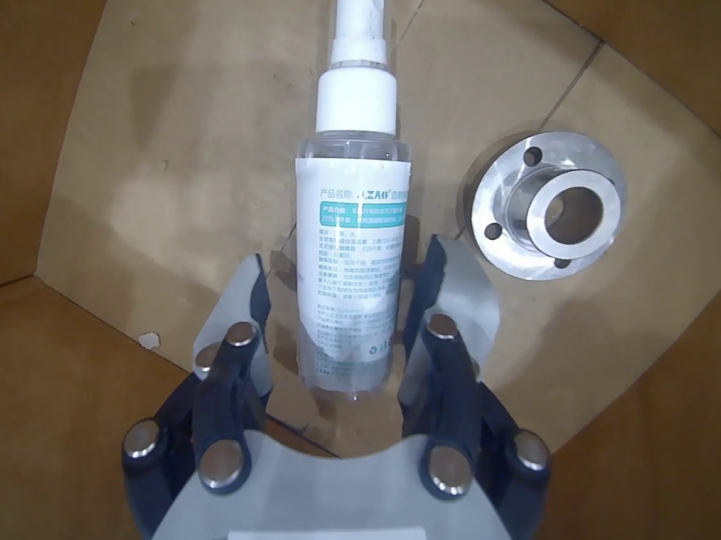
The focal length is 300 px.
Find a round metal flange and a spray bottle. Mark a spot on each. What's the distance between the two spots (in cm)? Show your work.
Round metal flange: pixel (542, 180), depth ≈ 9.7 cm
Spray bottle: pixel (352, 171), depth ≈ 8.8 cm
Offset across the image ≈ 6.4 cm
Depth offset = 9.7 - 8.8 = 0.9 cm
Total distance = √(offset across the image² + depth offset²) = √(6.4² + 0.9²) = 6.5 cm
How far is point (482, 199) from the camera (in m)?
0.112
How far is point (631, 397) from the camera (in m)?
0.129
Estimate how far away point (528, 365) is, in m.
0.136
